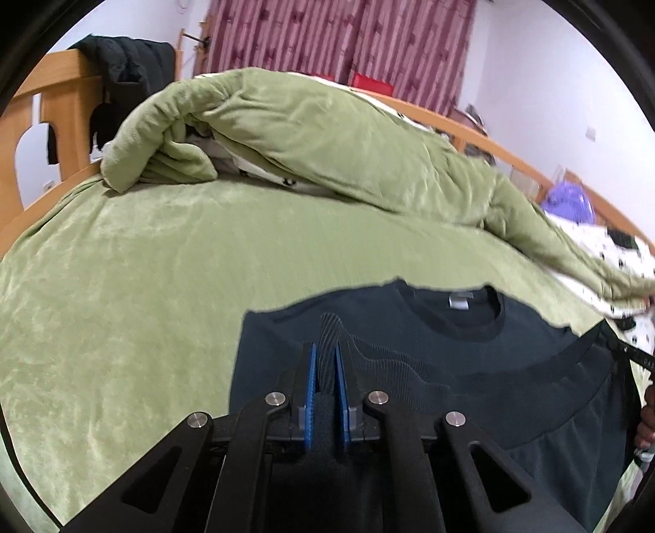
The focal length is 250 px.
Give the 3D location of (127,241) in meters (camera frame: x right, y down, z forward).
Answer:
(-0.275, -0.062, 0.271)

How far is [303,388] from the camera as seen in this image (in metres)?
0.084

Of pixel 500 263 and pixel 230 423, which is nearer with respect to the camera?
pixel 230 423

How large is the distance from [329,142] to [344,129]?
0.054m

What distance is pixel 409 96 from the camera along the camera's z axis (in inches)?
66.33

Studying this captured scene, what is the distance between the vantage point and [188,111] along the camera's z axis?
33.7 cm

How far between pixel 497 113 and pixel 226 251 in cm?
245.0

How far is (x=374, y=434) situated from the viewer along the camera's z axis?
64 millimetres

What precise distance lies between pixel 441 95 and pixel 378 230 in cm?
230.3

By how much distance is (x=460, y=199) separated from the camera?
1.662 feet

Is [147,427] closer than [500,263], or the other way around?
[147,427]

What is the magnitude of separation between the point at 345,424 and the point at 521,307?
38.7 centimetres

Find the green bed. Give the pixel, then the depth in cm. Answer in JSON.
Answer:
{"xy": [143, 267], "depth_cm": 24.3}

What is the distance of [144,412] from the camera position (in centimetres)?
13.4

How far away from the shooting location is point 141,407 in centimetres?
13.6

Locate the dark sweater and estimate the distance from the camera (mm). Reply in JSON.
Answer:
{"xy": [409, 328], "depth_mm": 238}

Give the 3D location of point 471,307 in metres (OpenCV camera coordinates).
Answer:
(0.191, 0.028, 0.287)

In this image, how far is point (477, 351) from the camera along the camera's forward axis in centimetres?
23.1

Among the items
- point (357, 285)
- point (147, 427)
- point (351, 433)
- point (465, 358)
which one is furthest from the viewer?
point (357, 285)

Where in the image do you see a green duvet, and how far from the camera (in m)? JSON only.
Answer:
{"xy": [307, 135], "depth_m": 0.426}
